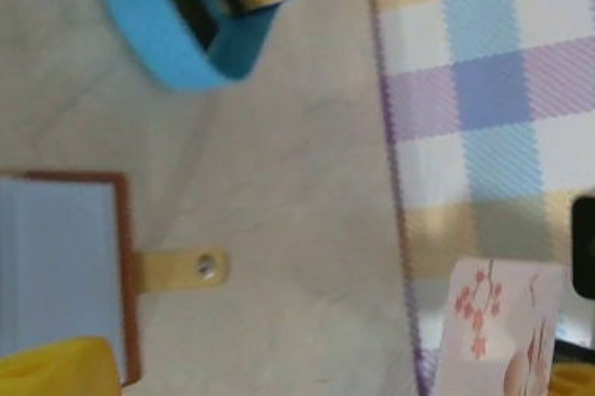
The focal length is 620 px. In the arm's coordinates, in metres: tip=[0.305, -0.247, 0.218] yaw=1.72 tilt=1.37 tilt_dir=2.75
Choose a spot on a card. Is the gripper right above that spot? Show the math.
Card: pixel (495, 392)
Where the gripper would land: left of the image
Offset right in the image ≈ 0.064 m
Offset up in the image ≈ 0.004 m
Image right, in the arm's axes = (cos(yaw), sin(yaw)) = (cos(1.72), sin(1.72)) = (-0.149, 0.989)
Image up, in the arm's axes = (-sin(yaw), cos(yaw)) = (-0.989, -0.149)
Move = offset right · image right + offset up · image up = 0.064 · (-0.149, 0.989) + 0.004 · (-0.989, -0.149) = (-0.013, 0.063) m
New position = tip + move = (0.305, -0.247) + (-0.013, 0.063) = (0.292, -0.184) m
Length of the move = √((-0.013)² + 0.063²) = 0.064 m
Lined up (within 0.02 m)? 0.064 ≥ 0.02, so no
